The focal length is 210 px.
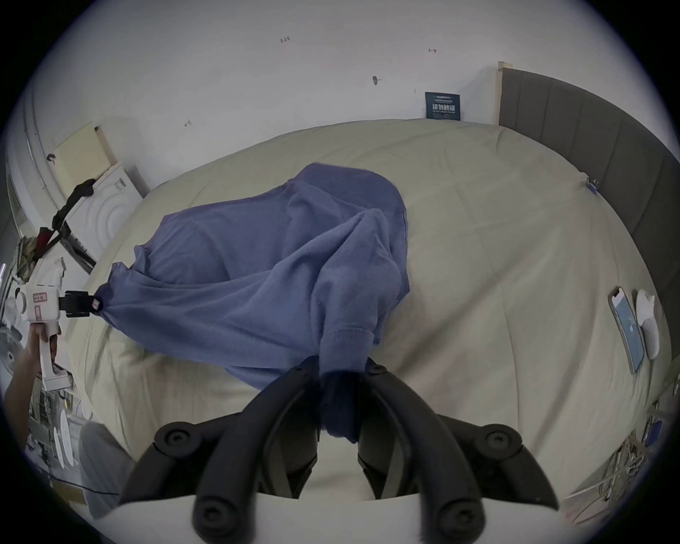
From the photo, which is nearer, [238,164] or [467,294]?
[467,294]

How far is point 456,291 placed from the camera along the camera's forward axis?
194 mm

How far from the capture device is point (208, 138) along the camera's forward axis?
807 millimetres

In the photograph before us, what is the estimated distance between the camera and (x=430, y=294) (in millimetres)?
199

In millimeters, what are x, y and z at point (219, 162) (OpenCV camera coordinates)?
(-542, -496, 741)

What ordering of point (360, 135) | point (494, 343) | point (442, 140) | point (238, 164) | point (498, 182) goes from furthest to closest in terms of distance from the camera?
point (238, 164), point (360, 135), point (442, 140), point (498, 182), point (494, 343)

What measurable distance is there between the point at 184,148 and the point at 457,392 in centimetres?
148.1

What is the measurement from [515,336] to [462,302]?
0.07 metres

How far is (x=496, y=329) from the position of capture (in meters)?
0.16

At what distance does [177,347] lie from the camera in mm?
163

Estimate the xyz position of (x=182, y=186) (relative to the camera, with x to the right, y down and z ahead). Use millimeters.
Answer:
(-670, -364, 660)

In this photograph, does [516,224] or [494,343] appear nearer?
[494,343]

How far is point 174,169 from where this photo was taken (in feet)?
3.02

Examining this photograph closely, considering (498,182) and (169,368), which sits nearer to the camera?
(169,368)

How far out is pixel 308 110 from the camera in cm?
74.4

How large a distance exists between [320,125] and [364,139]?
450mm

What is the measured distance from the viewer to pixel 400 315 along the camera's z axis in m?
0.19

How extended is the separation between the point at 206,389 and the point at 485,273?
34.1 centimetres

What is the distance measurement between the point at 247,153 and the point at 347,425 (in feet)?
2.98

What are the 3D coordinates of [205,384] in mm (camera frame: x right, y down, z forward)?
(-152, 126, 176)

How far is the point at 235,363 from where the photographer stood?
15.0 centimetres

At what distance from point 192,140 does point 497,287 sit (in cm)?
139.7

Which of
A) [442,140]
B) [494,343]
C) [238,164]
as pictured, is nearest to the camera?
[494,343]
